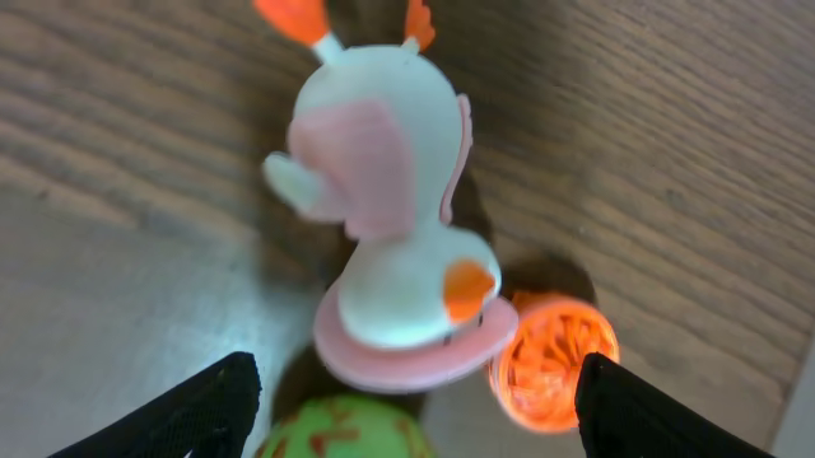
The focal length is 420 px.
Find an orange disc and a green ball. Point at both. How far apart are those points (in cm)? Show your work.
Orange disc: pixel (553, 363), depth ≈ 15.2 cm
Green ball: pixel (339, 430), depth ≈ 13.2 cm
Difference in the image plane ≈ 7.7 cm
Depth difference = 15.2 - 13.2 = 2.0 cm
Total distance = √(difference in the image plane² + depth difference²) = √(7.7² + 2.0²) = 8.0 cm
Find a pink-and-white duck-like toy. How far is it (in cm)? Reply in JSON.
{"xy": [381, 255], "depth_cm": 12.0}
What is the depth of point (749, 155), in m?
0.19
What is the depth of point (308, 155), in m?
0.11
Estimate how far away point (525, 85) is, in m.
0.16
